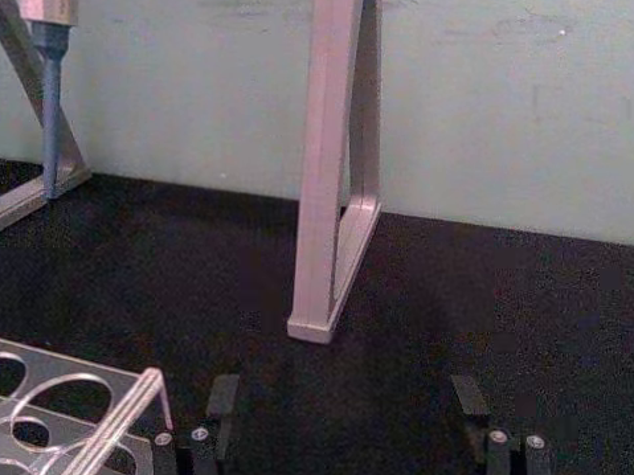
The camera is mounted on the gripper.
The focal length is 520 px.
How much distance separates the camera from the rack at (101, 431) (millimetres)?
The camera is 158 mm from the rack at (101, 431).
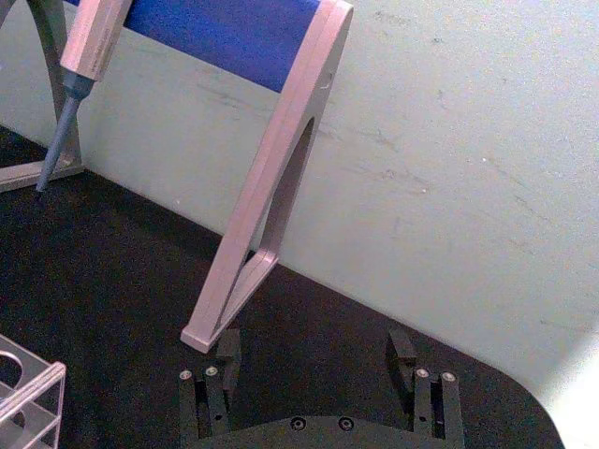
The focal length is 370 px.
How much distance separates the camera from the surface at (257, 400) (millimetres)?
The camera is 278 mm from the surface at (257, 400).
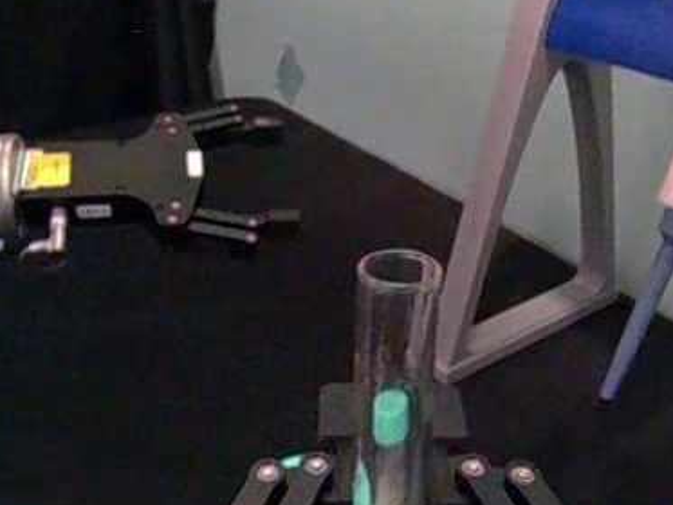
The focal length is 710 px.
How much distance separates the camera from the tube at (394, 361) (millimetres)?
The camera is 135 mm from the tube at (394, 361).
